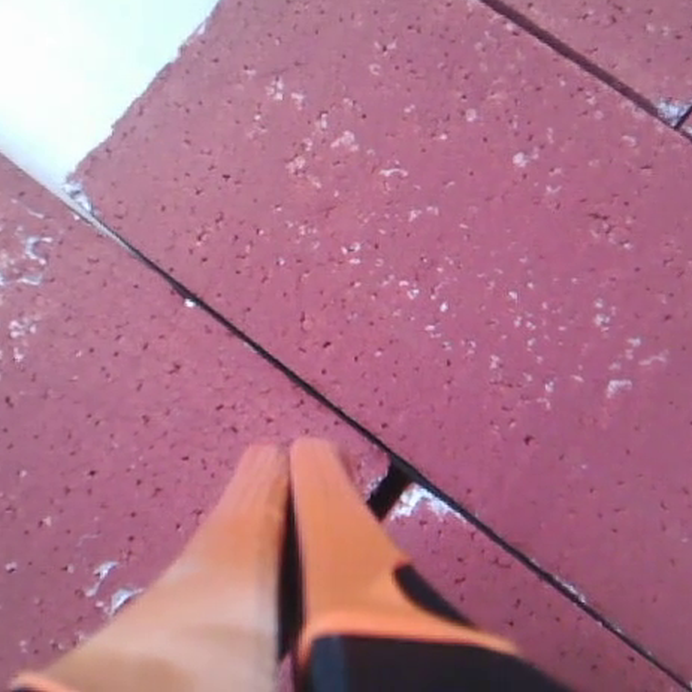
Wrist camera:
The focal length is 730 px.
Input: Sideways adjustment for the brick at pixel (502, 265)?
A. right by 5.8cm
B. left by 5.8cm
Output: A
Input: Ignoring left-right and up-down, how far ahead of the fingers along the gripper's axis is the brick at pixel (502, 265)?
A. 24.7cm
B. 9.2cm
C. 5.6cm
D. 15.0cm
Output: B
